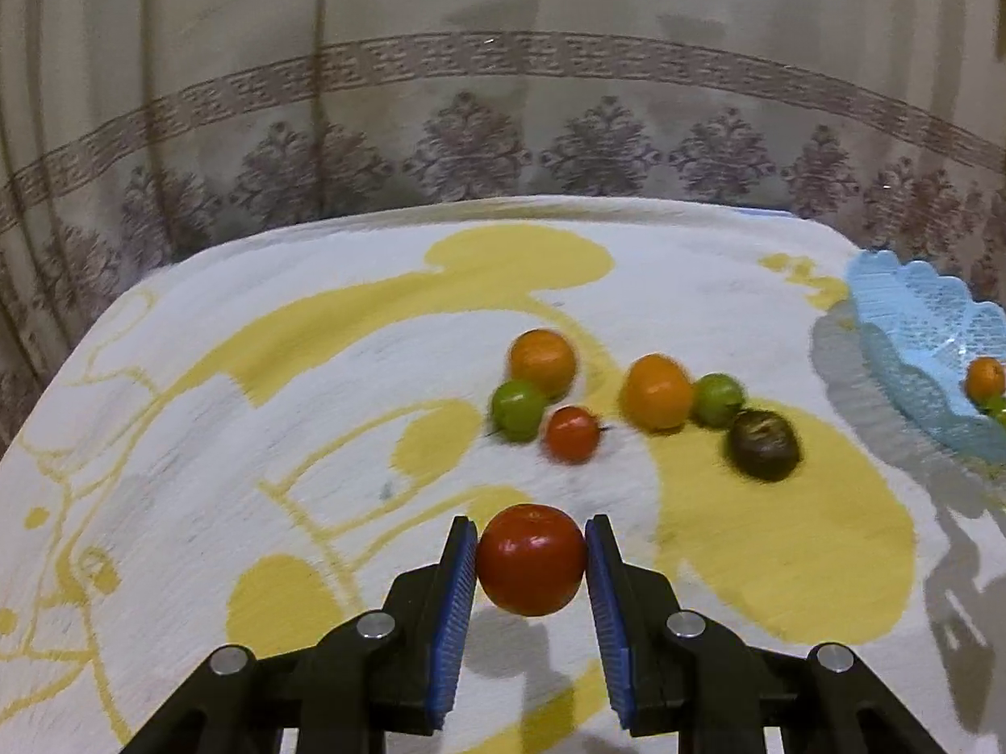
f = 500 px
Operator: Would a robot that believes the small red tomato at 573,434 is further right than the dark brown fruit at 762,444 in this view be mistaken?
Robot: yes
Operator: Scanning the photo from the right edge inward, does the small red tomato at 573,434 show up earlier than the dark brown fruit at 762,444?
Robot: no
